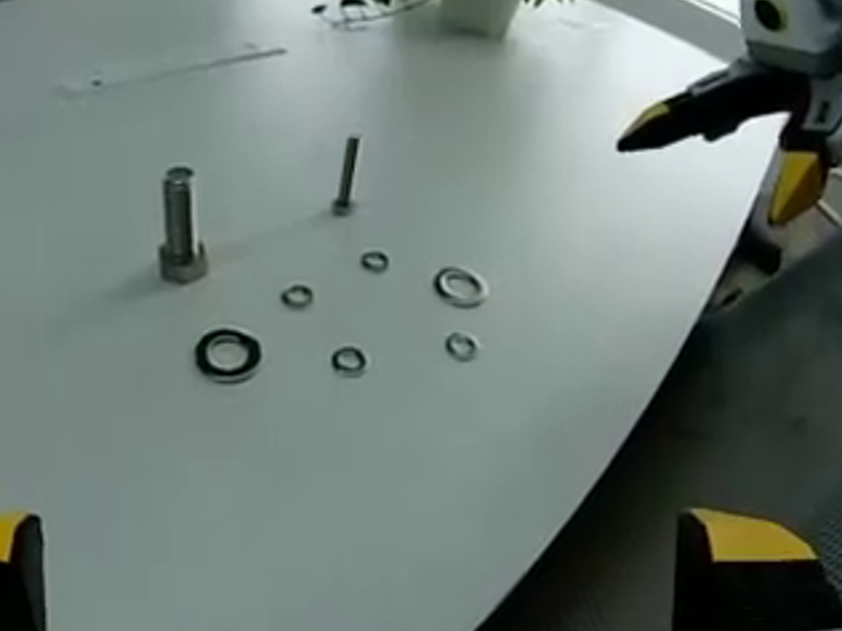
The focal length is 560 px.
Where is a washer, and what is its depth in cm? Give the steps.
Pixel: (225, 339)
Edges: (195, 355), (262, 355)
Size in the image = 262 - 195 = 67 px
Actual size ≈ 3.5 cm
Distance = focal length * actual size / size in the image = 560 * 3.5 / 67 = 29.3 cm
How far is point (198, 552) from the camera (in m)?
0.206
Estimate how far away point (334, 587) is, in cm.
20.3
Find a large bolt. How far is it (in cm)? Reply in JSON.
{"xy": [179, 254], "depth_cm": 32.1}
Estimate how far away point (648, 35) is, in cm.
145.9
